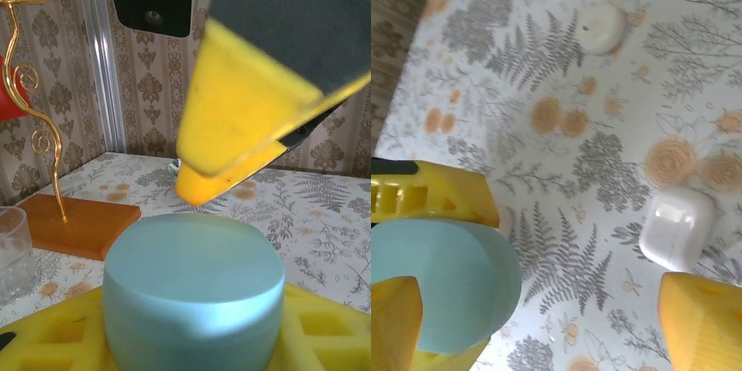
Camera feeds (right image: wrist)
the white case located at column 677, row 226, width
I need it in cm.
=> 4.4 cm
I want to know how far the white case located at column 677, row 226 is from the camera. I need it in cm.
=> 25.9 cm
